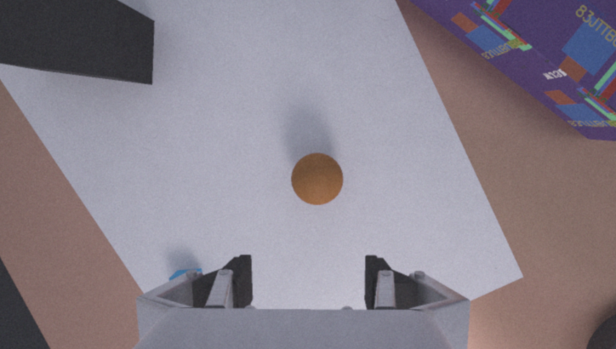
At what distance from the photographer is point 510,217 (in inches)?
9.75

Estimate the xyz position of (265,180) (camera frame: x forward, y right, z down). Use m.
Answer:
(0.256, -0.034, 0.005)

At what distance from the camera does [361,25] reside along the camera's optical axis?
9.01 inches

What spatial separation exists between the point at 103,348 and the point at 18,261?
4.30 inches

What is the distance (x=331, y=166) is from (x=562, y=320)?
252 millimetres

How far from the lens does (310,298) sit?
27.3 centimetres

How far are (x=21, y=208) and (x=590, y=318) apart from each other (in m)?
0.507

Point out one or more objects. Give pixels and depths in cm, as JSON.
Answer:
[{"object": "ball", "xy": [316, 179], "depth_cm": 21.2}, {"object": "block", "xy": [64, 33], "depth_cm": 20.3}, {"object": "box", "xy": [571, 37], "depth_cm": 17.6}]

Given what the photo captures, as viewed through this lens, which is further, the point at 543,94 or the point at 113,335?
the point at 113,335

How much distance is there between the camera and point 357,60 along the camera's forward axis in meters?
0.233

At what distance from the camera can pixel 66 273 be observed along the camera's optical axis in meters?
0.286

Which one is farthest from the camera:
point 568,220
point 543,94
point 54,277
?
point 54,277

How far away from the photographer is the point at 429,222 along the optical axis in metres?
0.252

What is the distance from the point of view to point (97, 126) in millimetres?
258

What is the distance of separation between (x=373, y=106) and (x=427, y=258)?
137mm

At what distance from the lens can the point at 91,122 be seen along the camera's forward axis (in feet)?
0.846

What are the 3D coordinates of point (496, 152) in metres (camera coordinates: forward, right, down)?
(0.239, 0.153, -0.018)
